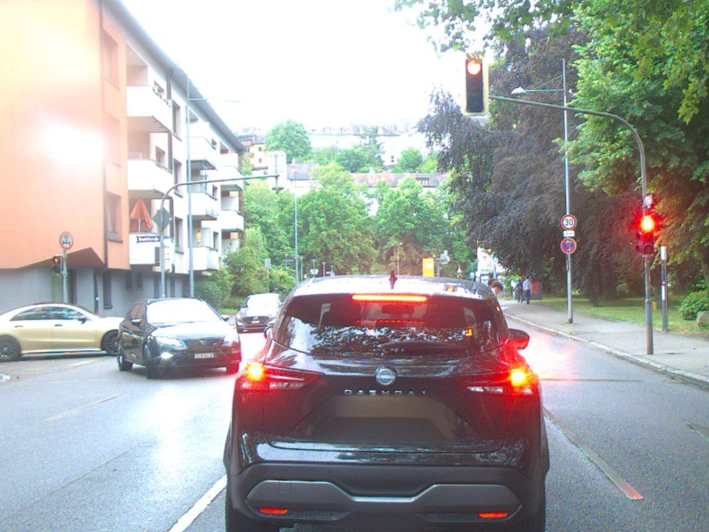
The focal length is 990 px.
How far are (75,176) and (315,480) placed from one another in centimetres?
3087

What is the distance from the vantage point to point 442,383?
16.7 ft

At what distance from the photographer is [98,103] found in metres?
35.3

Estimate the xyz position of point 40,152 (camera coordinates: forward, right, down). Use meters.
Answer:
(34.30, -10.48, -3.63)

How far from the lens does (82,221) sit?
34.2 m

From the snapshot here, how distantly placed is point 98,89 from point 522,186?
27153 millimetres

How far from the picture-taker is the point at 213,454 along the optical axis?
9.46 metres

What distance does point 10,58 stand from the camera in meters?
34.4

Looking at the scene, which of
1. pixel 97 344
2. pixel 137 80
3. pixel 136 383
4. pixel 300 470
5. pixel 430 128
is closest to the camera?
pixel 300 470

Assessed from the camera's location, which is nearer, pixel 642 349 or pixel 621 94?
pixel 642 349

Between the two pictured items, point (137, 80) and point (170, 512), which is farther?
point (137, 80)

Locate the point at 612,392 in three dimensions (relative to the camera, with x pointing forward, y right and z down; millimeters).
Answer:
(15313, 4048, 1897)

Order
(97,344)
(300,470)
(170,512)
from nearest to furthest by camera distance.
(300,470)
(170,512)
(97,344)

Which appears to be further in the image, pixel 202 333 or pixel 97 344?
pixel 97 344

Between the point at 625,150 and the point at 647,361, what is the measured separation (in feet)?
38.3

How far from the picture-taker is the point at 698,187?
3450cm

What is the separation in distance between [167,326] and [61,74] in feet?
59.5

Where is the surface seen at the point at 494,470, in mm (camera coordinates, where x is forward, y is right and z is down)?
(5007, 716, 992)

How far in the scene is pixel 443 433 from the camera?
5.09 metres

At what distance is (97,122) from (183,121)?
57.3ft

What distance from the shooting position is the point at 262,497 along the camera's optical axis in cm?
508

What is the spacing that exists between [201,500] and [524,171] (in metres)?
42.5

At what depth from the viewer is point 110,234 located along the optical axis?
3756 centimetres
